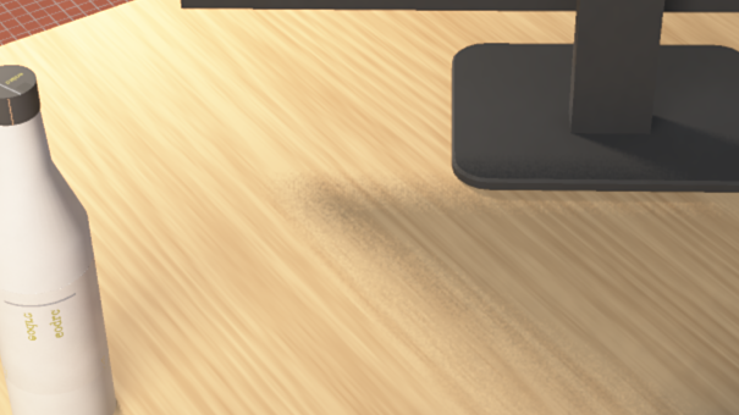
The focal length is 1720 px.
**What's the distance from my viewpoint to the bottle at [39, 271]? Use inches. Return JSON.**
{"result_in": 35.5}

**closer one? the monitor at [617, 21] / pixel [677, 29]
Return JSON.**
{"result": "monitor at [617, 21]"}

**camera to pixel [635, 161] distance pls
Use inches. Return JSON.**
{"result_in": 45.9}

**please estimate depth for pixel [549, 394]
Use inches. Return JSON.**
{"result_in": 39.7}

**What is the distance between the monitor at [617, 21] and the bottle at [39, 271], measured point to point? Use inches. Return JSON.**
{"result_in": 17.3}

